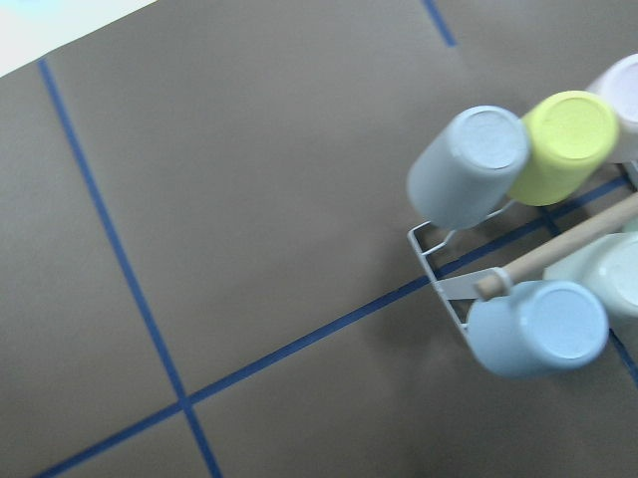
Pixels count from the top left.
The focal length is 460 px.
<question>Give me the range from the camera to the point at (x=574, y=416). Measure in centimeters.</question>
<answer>The depth is 41.7 centimeters.</answer>
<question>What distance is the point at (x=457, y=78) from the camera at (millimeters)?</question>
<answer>Its depth is about 476 millimeters.</answer>
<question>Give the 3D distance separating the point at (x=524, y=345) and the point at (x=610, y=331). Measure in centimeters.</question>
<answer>19.1 centimeters or so.</answer>
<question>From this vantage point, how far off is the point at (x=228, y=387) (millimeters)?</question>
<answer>498 millimeters, roughly.</answer>
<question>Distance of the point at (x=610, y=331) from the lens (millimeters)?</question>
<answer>The camera is 418 millimeters from the point at (x=610, y=331).</answer>
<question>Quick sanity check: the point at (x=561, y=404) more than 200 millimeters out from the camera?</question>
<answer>yes</answer>
